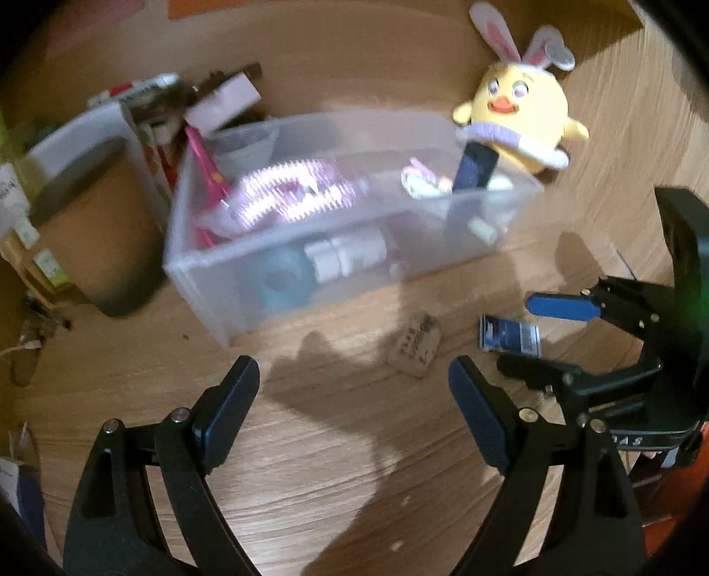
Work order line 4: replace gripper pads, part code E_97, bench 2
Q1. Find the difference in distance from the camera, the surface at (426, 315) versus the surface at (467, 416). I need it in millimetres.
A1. around 81 millimetres

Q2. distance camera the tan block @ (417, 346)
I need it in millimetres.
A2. around 154 millimetres

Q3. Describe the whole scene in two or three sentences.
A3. A clear plastic bin holding pink, white and other small items sits on a wood-grain surface, with a small tan block and a small blue packet in front of it. A yellow chick plush with bunny ears is behind the bin, and a brown cup-like container and some clutter are on the left. Black gripper fingers reach in from the bottom, and another black mechanical gripper is on the right.

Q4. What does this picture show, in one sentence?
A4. A black robotic gripper is open over a wooden surface, facing a clear plastic bin of small items with a yellow plush toy behind it.

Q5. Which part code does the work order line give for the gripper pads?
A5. E_97

